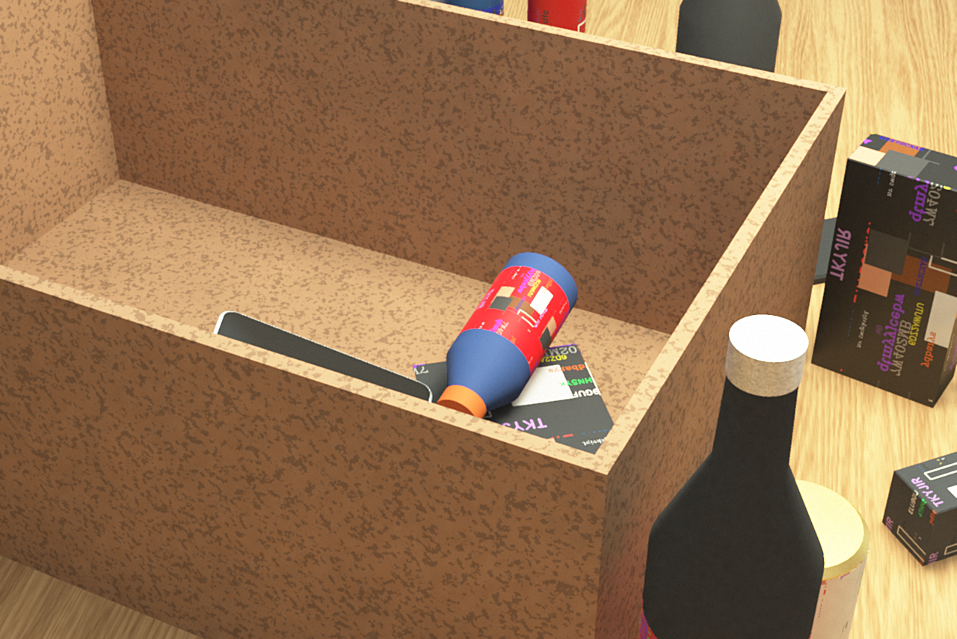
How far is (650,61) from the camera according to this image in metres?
0.954

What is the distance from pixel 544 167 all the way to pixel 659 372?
38.4 centimetres

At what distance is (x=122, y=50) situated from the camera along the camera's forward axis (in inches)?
45.68

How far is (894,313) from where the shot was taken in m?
0.984

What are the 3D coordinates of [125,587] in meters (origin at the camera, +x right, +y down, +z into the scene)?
(-0.203, 0.155, 0.842)

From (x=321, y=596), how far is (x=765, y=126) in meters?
0.420

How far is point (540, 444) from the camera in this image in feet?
2.093

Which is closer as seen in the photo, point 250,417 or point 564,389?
point 250,417

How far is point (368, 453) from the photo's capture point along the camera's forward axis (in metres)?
0.684

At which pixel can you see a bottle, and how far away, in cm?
(508,334), 93.9 cm

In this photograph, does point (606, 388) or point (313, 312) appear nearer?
point (606, 388)

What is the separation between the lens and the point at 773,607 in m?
0.604

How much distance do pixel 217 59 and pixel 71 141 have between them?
148mm

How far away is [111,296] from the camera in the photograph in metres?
1.102

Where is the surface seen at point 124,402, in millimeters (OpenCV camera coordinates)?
(-181, 42, 747)

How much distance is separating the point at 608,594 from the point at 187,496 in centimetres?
23.2

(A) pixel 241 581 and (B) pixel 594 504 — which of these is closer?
(B) pixel 594 504

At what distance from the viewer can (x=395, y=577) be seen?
2.378 feet
